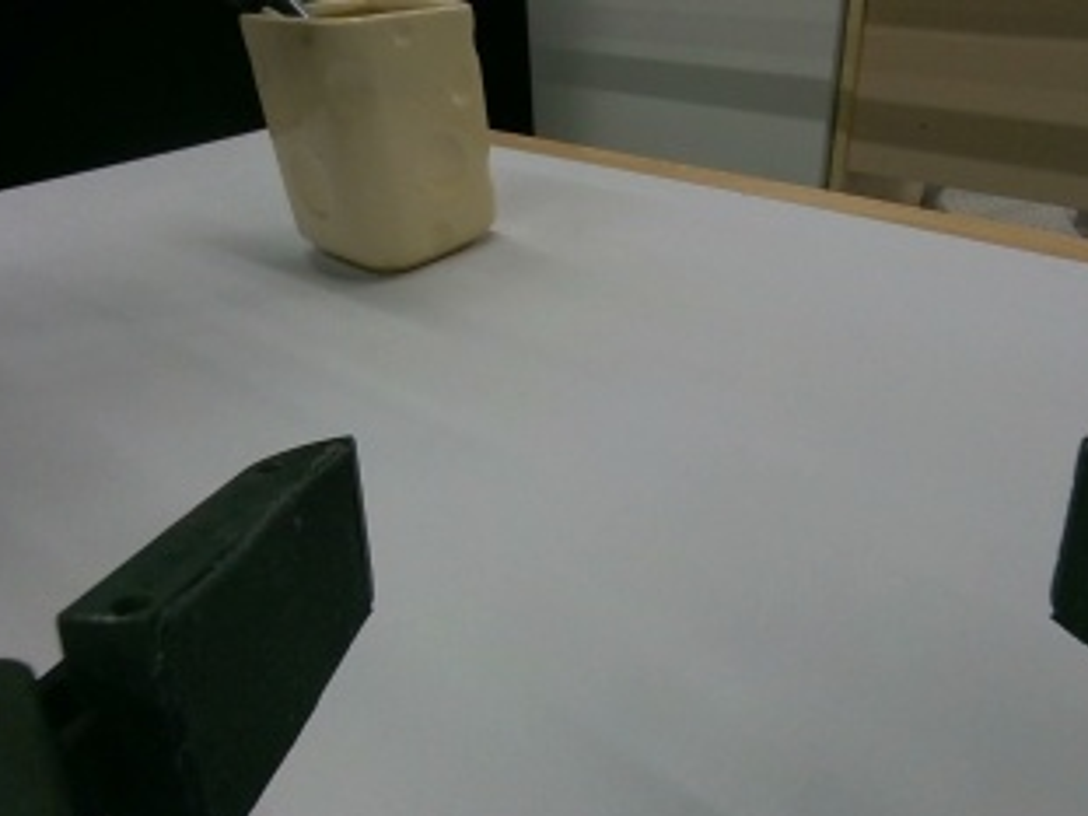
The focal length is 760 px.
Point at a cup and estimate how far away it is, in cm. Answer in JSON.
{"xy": [376, 134], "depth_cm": 32.1}
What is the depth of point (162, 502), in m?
0.226
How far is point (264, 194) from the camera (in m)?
0.468
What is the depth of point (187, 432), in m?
0.257
